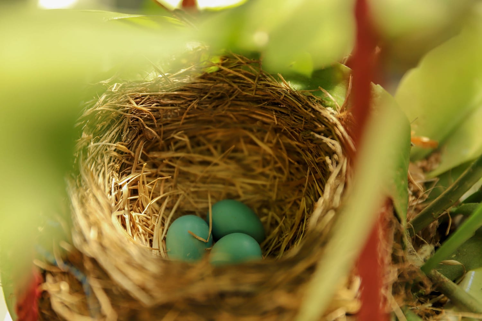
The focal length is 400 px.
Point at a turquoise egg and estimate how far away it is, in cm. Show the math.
Pixel: (235, 220)
Endpoints: (208, 213), (264, 230)
Size in pixels = sqrt((264 - 208)^2 + (230 - 213)^2) = 59 px
True size: about 2.8 cm
Depth = focal length * true size / size in pixels = 400 * 2.8 / 59 = 19.0 cm
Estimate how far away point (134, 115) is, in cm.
18.0
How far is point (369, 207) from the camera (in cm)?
6.0
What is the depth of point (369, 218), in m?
0.060
